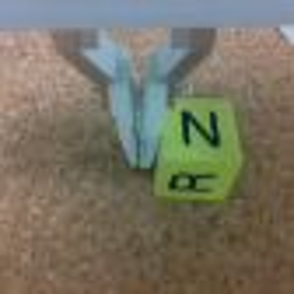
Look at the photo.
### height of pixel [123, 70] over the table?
Around 55 mm

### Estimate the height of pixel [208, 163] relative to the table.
Around 23 mm

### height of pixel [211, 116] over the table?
Around 31 mm

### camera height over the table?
Around 158 mm

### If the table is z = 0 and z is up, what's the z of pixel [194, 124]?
Around 30 mm

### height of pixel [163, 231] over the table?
Around 0 mm

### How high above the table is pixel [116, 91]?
Around 50 mm

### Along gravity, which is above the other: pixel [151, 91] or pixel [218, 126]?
Pixel [151, 91]

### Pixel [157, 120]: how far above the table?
Around 35 mm

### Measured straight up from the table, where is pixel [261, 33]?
Around 0 mm

